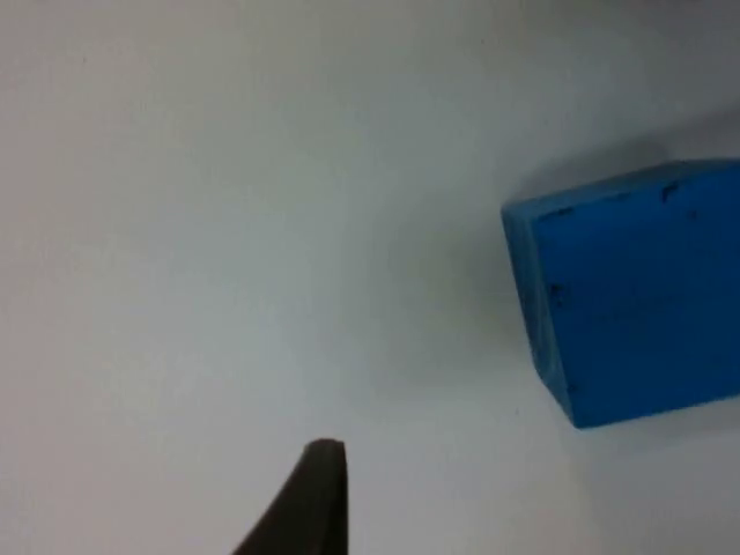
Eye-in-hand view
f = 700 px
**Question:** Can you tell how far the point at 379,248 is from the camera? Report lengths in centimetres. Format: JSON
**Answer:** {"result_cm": 19.8}

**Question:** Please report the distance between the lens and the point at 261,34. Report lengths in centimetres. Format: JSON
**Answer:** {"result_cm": 19.2}

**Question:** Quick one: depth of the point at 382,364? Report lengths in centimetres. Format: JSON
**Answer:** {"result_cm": 20.3}

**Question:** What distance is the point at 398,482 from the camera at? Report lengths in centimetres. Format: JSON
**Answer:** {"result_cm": 20.7}

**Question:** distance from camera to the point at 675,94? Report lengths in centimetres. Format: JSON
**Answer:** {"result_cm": 19.0}

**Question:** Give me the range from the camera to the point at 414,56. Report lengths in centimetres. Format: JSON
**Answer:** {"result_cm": 19.1}

